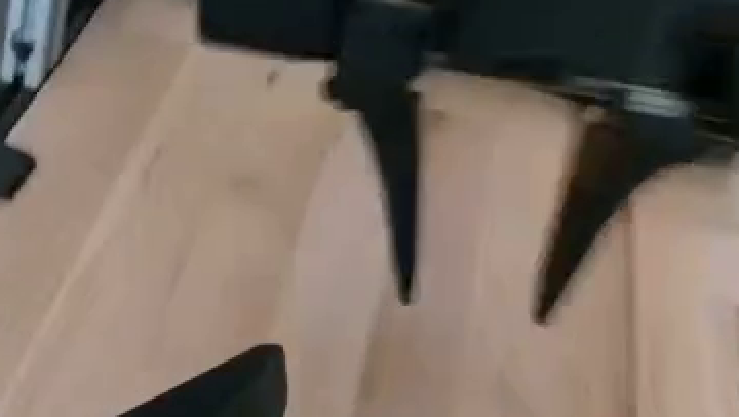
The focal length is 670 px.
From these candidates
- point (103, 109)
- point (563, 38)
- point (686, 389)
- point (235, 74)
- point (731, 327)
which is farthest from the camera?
point (235, 74)

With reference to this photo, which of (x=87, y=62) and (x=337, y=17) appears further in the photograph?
(x=87, y=62)

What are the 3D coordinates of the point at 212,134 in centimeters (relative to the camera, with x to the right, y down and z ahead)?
(-8.3, -3.9, 37.9)

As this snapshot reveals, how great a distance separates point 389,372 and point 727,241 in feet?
0.76

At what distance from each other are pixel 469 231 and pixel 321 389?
12.0 centimetres

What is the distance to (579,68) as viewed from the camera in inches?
7.53

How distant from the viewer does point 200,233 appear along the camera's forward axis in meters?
0.34

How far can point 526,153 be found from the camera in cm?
40.4

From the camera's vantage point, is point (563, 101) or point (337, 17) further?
point (563, 101)

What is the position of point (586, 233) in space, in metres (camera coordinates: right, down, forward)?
(0.073, 0.008, 0.216)

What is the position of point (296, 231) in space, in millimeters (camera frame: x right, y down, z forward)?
(-36, 12, 348)

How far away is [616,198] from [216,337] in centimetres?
18.9

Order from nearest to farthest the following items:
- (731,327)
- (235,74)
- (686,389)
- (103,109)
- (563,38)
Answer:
(563,38)
(686,389)
(731,327)
(103,109)
(235,74)

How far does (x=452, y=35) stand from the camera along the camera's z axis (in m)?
0.20

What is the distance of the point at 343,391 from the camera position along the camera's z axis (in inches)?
11.81

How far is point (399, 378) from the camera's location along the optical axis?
306 millimetres

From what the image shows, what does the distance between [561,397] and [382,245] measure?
0.12 m

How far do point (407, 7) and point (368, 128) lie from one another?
3.8 cm

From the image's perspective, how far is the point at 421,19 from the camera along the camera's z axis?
201mm

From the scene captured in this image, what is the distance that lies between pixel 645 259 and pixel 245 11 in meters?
0.27

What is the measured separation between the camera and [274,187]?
1.188 ft

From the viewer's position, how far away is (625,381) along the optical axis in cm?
31.9

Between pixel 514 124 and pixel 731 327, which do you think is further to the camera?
pixel 514 124
